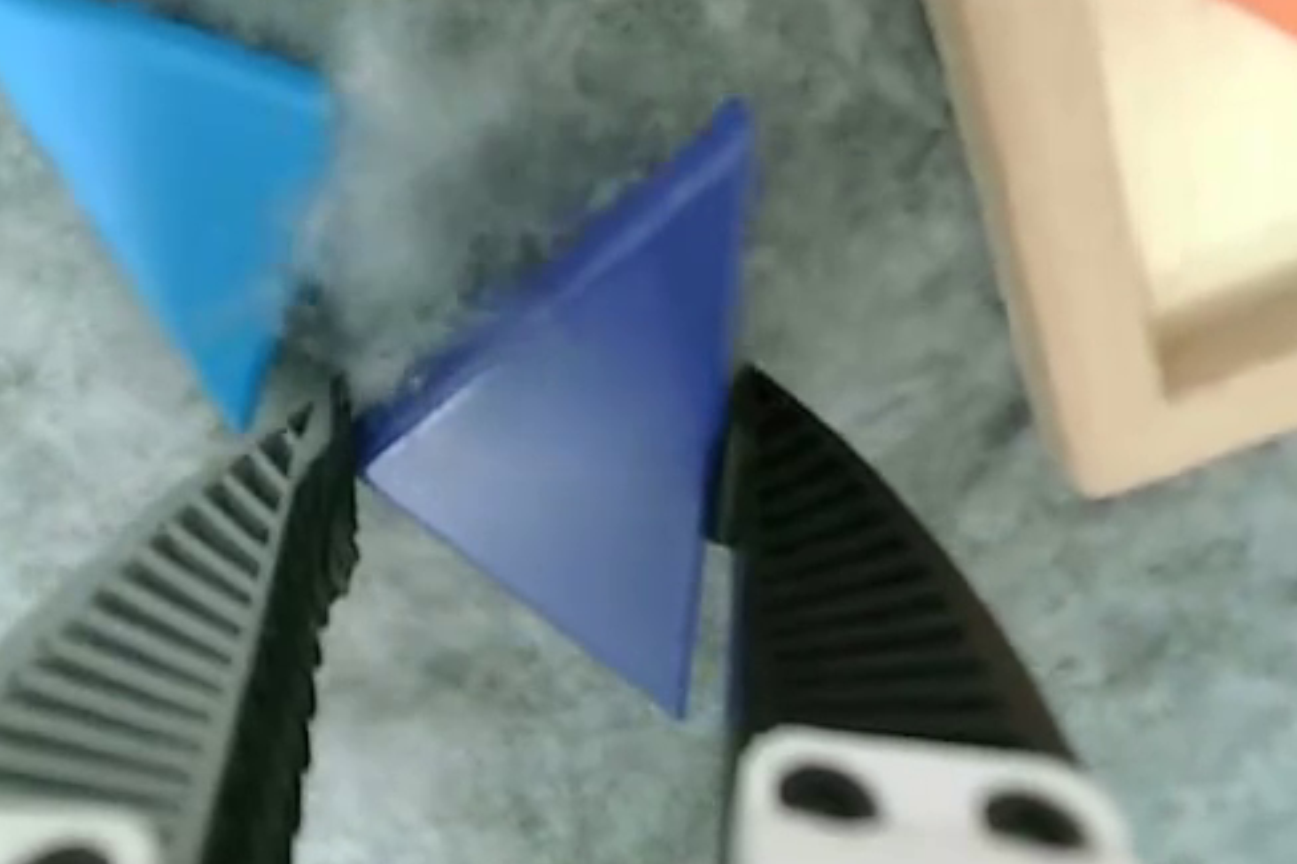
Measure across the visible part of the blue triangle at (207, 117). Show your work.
True span ≈ 2.1 cm
Edges: (81, 204), (286, 65)
Span in pixels = √((286 − 81)² + (204 − 65)²) = 248 px
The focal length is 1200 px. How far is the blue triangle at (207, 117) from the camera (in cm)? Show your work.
Depth = focal length × true span ÷ span in pixels = 1200 × 2.1 ÷ 248 = 10.2 cm
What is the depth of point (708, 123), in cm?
10.7
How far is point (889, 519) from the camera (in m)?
0.101
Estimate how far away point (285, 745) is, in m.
0.095
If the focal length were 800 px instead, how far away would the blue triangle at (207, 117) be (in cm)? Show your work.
Depth = focal length × true span ÷ span in pixels = 800 × 2.1 ÷ 248 = 6.8 cm
